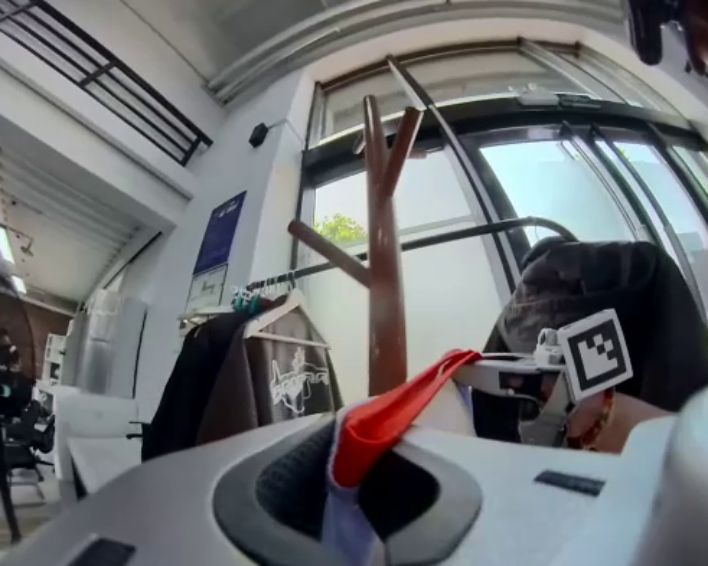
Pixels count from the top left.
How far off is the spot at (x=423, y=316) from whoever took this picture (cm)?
87.5 cm
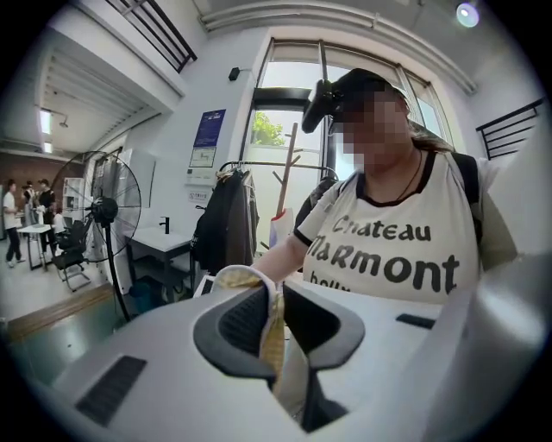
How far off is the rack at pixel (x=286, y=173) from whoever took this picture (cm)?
73.3 cm
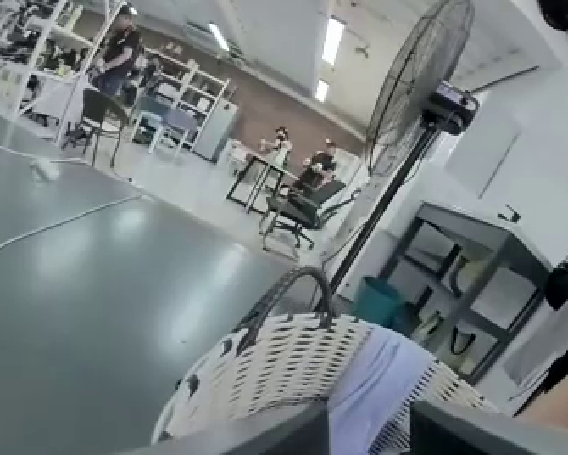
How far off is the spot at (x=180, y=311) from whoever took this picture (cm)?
78.5 cm
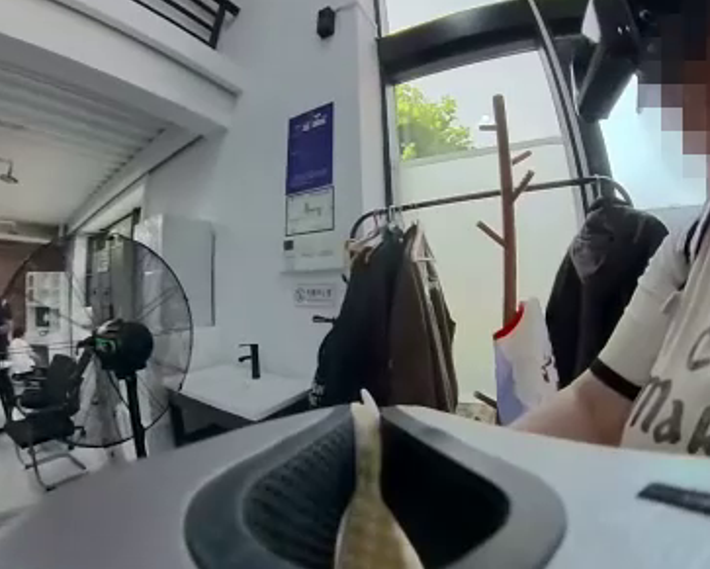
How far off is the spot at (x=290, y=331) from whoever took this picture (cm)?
147.6 cm
